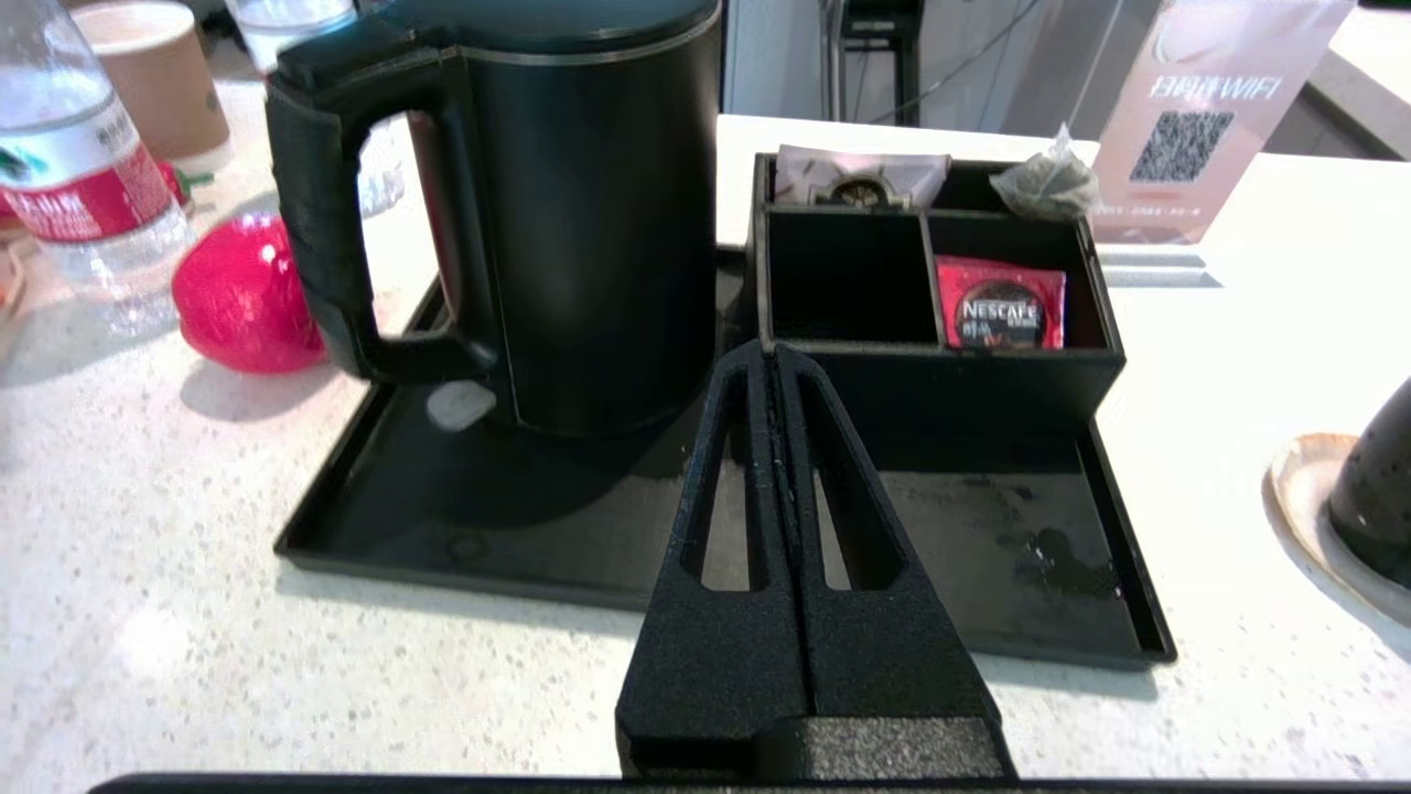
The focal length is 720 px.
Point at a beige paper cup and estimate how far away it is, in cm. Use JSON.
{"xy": [189, 133], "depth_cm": 47.9}
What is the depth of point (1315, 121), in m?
0.782
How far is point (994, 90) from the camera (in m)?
1.598
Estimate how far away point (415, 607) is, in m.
0.292
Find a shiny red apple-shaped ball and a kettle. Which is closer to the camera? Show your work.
Shiny red apple-shaped ball: at (247, 323), depth ≈ 32.9 cm
Kettle: at (556, 92), depth ≈ 23.2 cm
Comparison: 23.2 < 32.9
Closer to the camera: kettle
